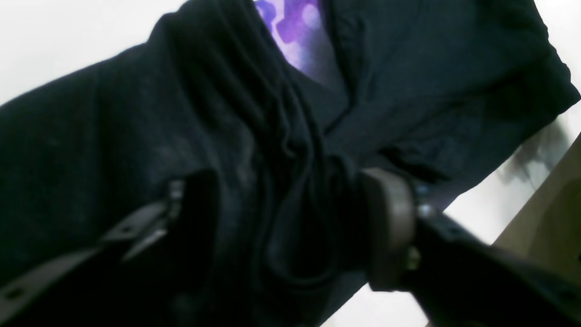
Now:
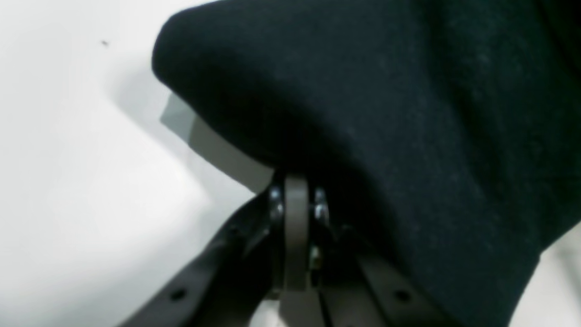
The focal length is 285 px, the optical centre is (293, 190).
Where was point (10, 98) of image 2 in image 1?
out of view
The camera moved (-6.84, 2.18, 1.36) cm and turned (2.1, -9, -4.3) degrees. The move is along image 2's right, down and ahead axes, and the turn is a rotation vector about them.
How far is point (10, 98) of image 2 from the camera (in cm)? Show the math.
In image 1: out of view, so can't triangulate
Estimated depth ≈ 10.4 cm
